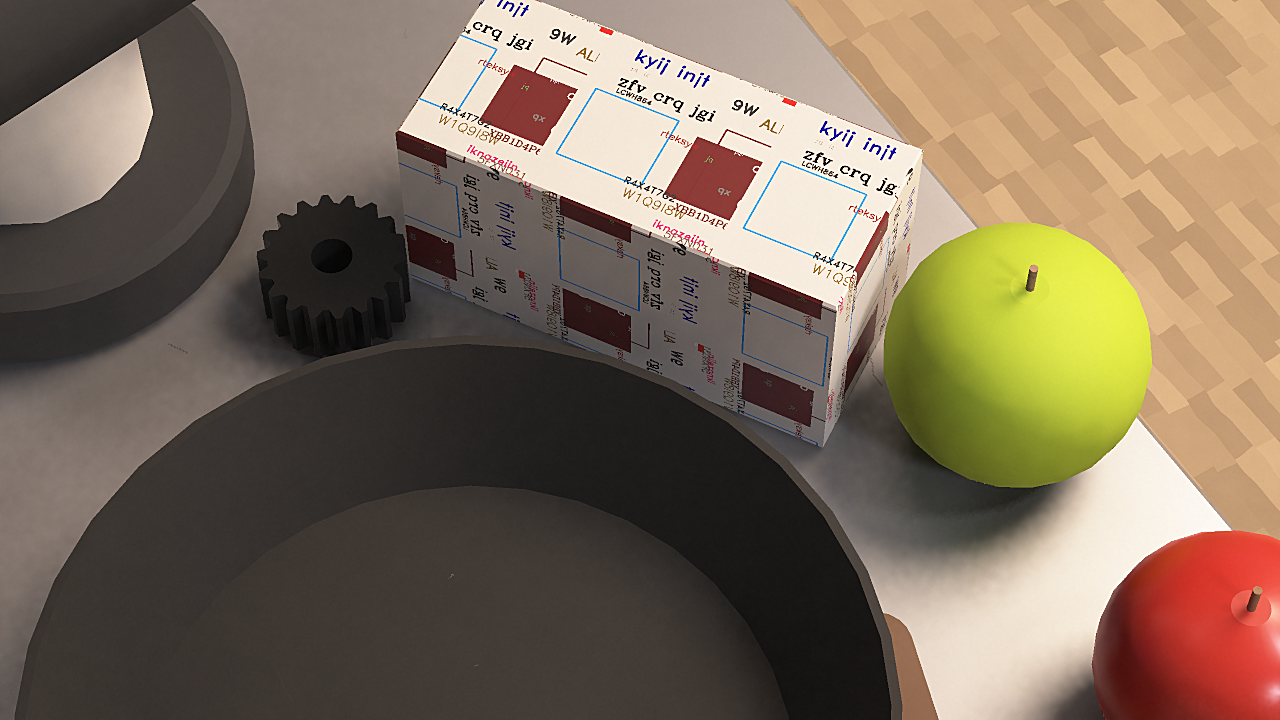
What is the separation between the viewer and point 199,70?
973mm

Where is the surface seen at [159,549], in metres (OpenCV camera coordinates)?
(-0.137, 0.054, 0.891)

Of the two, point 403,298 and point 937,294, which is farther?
point 403,298

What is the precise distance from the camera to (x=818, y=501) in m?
0.88

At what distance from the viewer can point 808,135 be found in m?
0.91

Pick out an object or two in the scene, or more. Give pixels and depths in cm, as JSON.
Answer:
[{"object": "box", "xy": [658, 212], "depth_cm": 89.3}]

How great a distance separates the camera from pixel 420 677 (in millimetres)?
895

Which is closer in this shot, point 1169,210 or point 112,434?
point 112,434

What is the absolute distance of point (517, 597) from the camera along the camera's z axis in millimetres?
909

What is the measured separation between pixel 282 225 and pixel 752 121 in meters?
0.15

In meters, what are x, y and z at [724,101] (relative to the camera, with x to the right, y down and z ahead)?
(0.025, -0.076, 0.914)

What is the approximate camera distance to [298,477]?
0.91 metres

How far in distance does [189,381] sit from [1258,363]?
1131mm

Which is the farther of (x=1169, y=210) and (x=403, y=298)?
(x=1169, y=210)

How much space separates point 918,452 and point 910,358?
0.05 metres

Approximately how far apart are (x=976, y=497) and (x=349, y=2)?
0.27 m

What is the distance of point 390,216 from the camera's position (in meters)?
0.96

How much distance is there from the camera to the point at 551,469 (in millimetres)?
923
